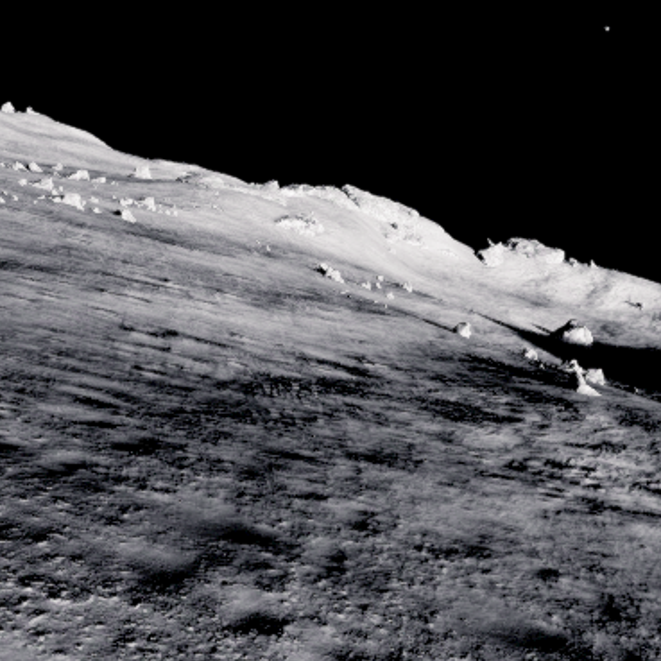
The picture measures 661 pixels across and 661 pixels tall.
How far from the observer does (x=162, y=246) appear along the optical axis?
47.9 meters

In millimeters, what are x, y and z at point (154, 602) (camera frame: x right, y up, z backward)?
(-1799, -2794, -5610)

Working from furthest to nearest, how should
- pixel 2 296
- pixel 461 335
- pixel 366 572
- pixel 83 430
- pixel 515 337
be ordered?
1. pixel 515 337
2. pixel 461 335
3. pixel 2 296
4. pixel 83 430
5. pixel 366 572

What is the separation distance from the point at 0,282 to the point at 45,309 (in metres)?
3.24

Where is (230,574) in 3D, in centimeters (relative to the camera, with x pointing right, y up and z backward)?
(-120, -291, -659)

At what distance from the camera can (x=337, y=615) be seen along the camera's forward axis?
21.2 feet

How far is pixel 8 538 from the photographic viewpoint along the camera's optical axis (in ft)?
19.4

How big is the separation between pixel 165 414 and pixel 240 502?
3879 mm

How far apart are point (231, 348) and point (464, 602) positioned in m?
14.4

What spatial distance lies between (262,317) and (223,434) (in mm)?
18505

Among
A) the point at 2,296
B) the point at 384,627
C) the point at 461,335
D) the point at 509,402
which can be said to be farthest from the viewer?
the point at 461,335

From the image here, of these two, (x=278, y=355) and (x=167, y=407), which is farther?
(x=278, y=355)

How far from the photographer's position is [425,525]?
10135 millimetres

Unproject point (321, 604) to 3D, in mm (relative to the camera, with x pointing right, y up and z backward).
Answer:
(-112, -3251, -6568)

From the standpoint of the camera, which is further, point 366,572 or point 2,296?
point 2,296

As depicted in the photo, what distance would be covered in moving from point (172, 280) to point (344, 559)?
2673 centimetres

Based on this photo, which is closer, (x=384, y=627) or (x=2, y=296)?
(x=384, y=627)

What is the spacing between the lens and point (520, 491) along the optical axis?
571 inches

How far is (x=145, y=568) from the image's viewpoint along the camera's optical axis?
6.16 m

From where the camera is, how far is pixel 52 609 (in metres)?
5.03

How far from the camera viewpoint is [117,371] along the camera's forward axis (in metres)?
14.0

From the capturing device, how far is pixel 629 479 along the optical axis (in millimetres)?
18956

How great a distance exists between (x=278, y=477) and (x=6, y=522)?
16.2 feet
